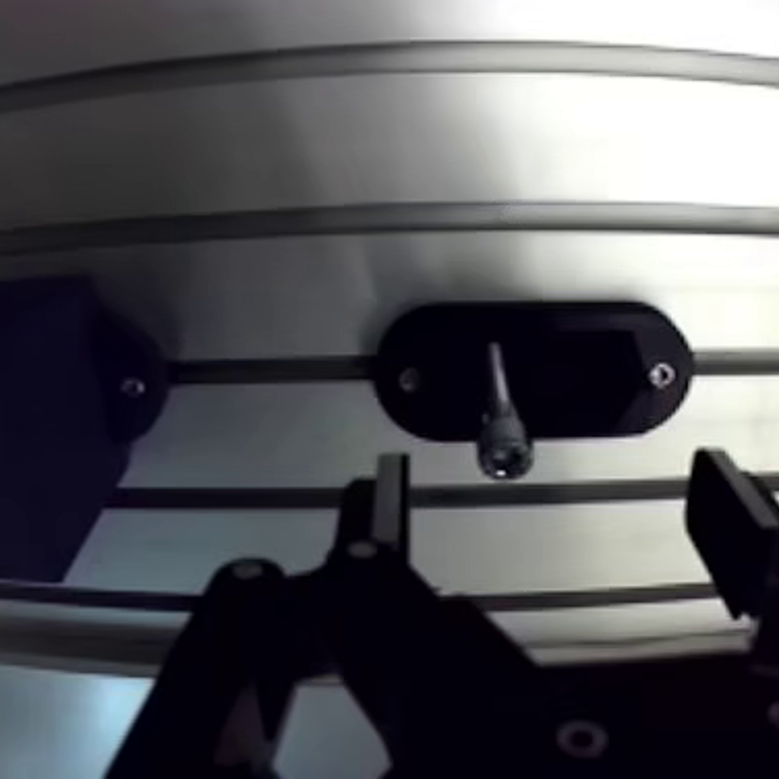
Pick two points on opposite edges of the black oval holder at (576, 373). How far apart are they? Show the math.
True span ≈ 10.5 cm
Edge pixels: (371, 373), (692, 368)
Span in the image = sqrt((692 - 371)^2 + (373 - 368)^2) = 321 px
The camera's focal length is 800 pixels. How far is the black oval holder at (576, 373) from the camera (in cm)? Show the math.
Depth = focal length * true span / span in the image = 800 * 10.5 / 321 = 26.2 cm
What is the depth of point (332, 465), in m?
0.28
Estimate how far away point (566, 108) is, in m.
0.23
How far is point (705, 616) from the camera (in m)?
0.31
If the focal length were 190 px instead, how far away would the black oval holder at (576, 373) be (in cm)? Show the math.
Depth = focal length * true span / span in the image = 190 * 10.5 / 321 = 6.2 cm
